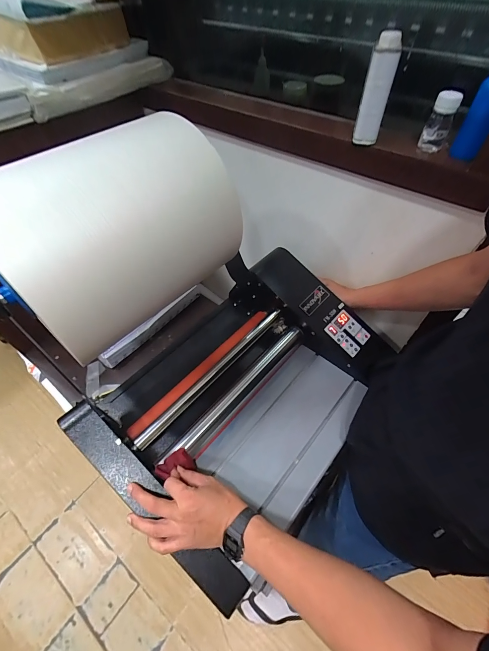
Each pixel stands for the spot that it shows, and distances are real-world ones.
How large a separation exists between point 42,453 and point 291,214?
1509mm

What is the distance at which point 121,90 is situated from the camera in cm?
66.4

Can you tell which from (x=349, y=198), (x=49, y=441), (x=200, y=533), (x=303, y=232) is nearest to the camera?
(x=200, y=533)

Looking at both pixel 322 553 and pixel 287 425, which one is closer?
pixel 322 553

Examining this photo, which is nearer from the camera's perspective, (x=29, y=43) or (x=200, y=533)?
(x=200, y=533)

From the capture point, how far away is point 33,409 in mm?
1528

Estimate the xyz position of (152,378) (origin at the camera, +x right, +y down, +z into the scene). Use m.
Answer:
(-0.198, 0.115, 0.643)

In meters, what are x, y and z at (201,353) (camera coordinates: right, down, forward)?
(-0.100, 0.065, 0.695)

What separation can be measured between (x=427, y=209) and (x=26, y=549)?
1.700m

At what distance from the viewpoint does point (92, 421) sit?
18.06 inches

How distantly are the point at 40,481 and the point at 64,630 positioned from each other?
1.760 feet

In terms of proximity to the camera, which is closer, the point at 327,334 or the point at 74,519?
the point at 327,334

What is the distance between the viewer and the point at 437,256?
1.783ft

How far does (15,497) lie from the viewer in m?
1.264

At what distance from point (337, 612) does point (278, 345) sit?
41.9 cm

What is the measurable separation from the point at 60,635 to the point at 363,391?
132.5 centimetres

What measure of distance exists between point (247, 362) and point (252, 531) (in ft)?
1.131

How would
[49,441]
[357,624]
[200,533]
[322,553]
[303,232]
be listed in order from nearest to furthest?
[357,624] → [322,553] → [200,533] → [303,232] → [49,441]

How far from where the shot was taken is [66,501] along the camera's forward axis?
4.127 feet

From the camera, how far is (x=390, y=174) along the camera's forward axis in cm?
49.1

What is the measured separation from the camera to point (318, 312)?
25.43 inches

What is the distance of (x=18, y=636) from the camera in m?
1.020

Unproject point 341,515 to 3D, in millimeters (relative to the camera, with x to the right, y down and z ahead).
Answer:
(176, 345, 543)
